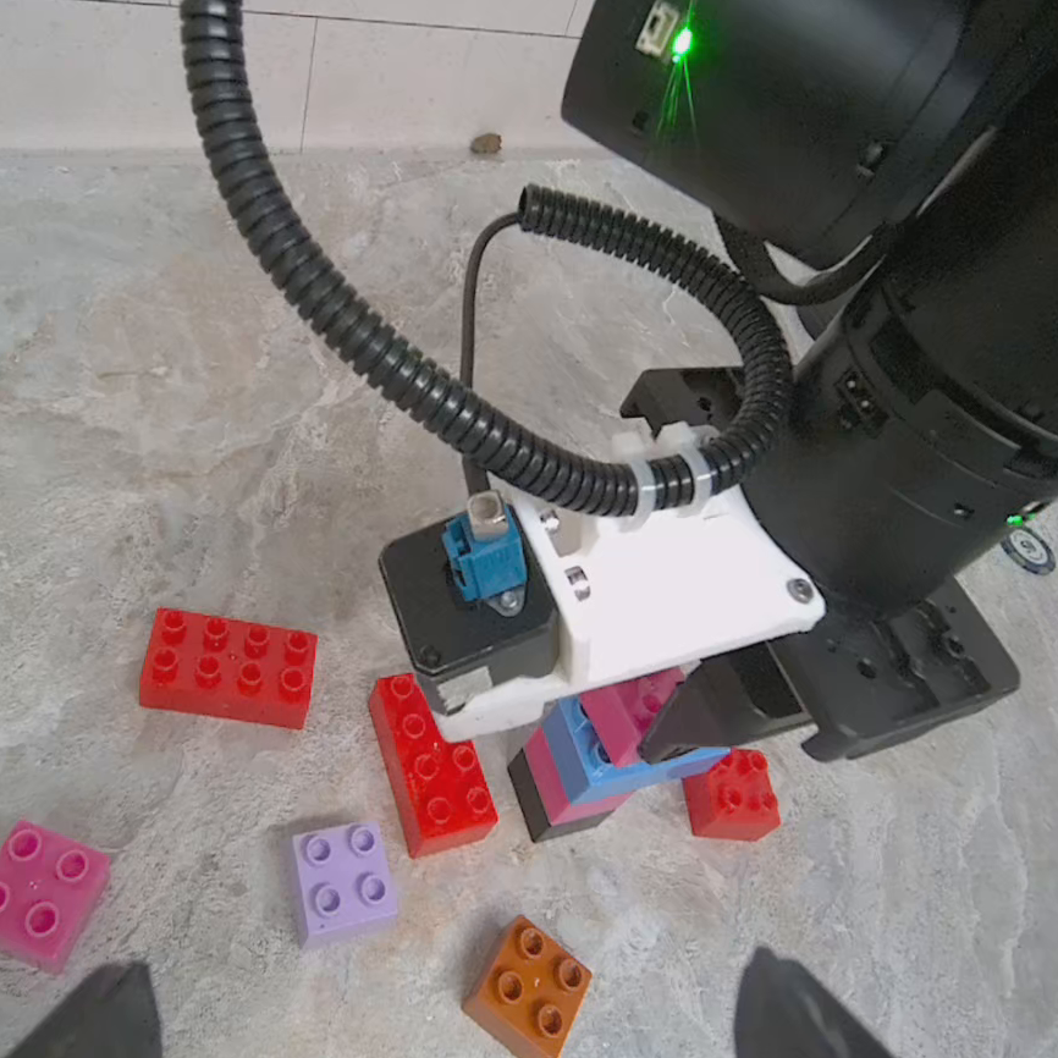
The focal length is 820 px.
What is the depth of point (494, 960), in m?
0.28
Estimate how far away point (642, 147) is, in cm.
14.7
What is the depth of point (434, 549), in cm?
17.5
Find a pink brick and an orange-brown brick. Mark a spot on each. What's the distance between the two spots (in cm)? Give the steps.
Pink brick: pixel (40, 888), depth ≈ 24.9 cm
Orange-brown brick: pixel (522, 1004), depth ≈ 27.0 cm
Offset across the image ≈ 15.4 cm
Depth offset = 27.0 - 24.9 = 2.1 cm
Total distance = sqrt(offset across the image^2 + depth offset^2) = sqrt(15.4^2 + 2.1^2) = 15.5 cm
